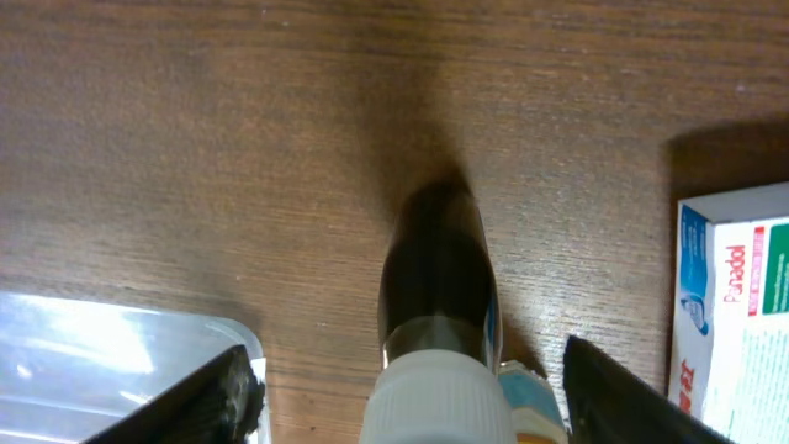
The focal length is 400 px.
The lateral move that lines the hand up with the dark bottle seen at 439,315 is 11 millimetres right.
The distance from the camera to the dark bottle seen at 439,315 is 91 millimetres.
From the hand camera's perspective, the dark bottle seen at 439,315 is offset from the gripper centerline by 14 millimetres up.
